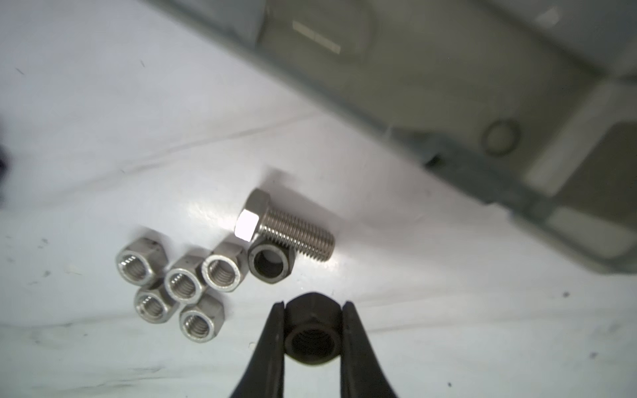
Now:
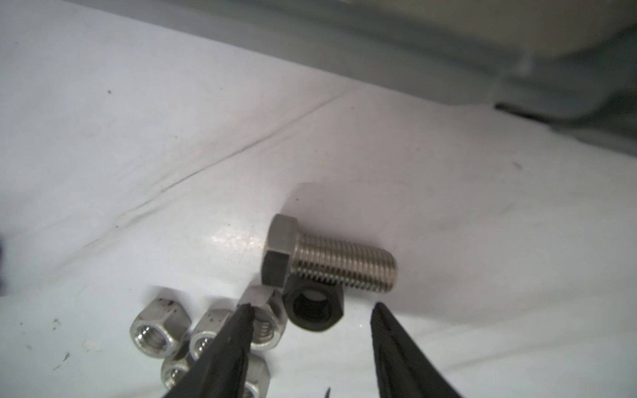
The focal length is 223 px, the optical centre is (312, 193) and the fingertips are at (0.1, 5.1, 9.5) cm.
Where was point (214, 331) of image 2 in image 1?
[188, 270]
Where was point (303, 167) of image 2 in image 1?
[282, 159]
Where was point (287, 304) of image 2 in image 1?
[251, 257]
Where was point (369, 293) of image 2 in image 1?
[311, 259]
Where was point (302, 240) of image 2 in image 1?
[271, 211]
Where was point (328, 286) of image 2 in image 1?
[283, 249]
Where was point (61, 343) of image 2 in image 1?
[44, 261]
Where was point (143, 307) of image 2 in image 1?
[129, 242]
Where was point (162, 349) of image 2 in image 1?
[140, 278]
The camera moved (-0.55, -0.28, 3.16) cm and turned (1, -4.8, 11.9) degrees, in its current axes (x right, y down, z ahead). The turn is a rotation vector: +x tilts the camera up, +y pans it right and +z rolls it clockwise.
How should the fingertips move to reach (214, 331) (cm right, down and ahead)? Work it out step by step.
Same point in image 1: (188, 270)
Lens distortion: small
With the camera's turn undone = (188, 270) rotated by (-1, 4.8, -11.9) degrees = (229, 293)
Parallax in y = 293 - 331 = -38 px
Pixels from centre = 293 - 193 = 100 px
Depth = (focal length · move down - pixels from centre · move ahead) / parallax = (223 · (-0.28) - 100 · 3.16) / (-38) = (-62.44 - 316) / (-38) = -378.44 / (-38) = 10.0 cm
Right of the camera ≈ -4.4 cm
Down from the camera ≈ 5.7 cm
From the fingertips = (right, down, depth) - fingertips = (-4.4, 5.7, 10.0) - (0.1, 5.1, 9.5) = (-4.5, 0.6, 0.5) cm
Between the fingers? maybe
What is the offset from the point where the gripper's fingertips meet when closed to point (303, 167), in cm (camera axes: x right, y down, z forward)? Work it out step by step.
Same point in image 1: (282, 159)
Lens distortion: small
With the camera's turn undone = (282, 159) rotated by (-1, 4.8, -11.9) degrees = (295, 168)
Parallax in x = 295 - 303 = -8 px, too small to triangulate
Depth ≈ 8.9 cm
Right of the camera = (x - centre x) · depth / focal length = (303 - 312) · 8.9 / 223 = -0.4 cm
Down from the camera = (y - centre y) · depth / focal length = (167 - 193) · 8.9 / 223 = -1.0 cm
From the fingertips = (right, down, depth) - fingertips = (-0.4, -1.0, 8.9) - (0.1, 5.1, 9.5) = (-0.5, -6.1, -0.6) cm
Between the fingers? no
